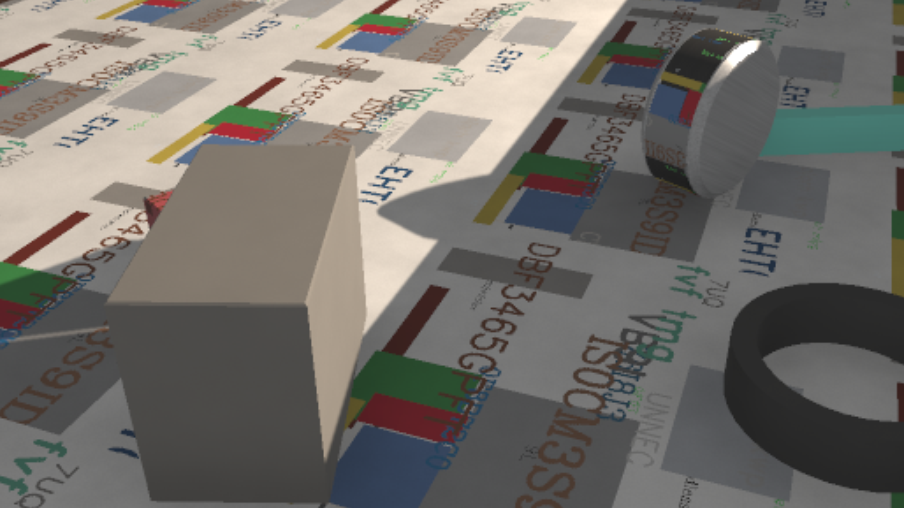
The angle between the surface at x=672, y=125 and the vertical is 11°.
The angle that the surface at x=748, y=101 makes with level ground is 90°.
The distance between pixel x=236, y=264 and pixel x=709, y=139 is 26.4 cm.
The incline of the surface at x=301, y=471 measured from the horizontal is 90°.
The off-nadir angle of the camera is 58°.
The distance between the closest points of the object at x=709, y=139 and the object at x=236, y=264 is 16.7 cm.
